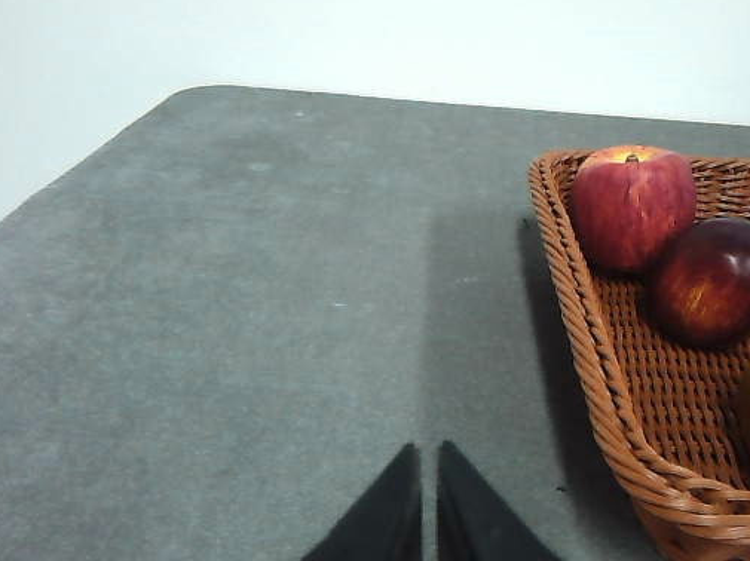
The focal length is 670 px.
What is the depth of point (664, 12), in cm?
65.9
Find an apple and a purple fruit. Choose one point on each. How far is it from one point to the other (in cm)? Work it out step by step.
Apple: pixel (630, 207), depth ≈ 36.1 cm
Purple fruit: pixel (715, 279), depth ≈ 31.6 cm
Offset across the image ≈ 4.8 cm
Depth offset = 36.1 - 31.6 = 4.5 cm
Straight-line distance = √(offset across the image² + depth offset²) = √(4.8² + 4.5²) = 6.6 cm
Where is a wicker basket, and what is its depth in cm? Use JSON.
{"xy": [597, 374], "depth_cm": 23.8}
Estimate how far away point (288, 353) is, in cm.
33.6
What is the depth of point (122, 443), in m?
0.28
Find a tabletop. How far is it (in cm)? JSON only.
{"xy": [213, 361], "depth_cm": 32.8}
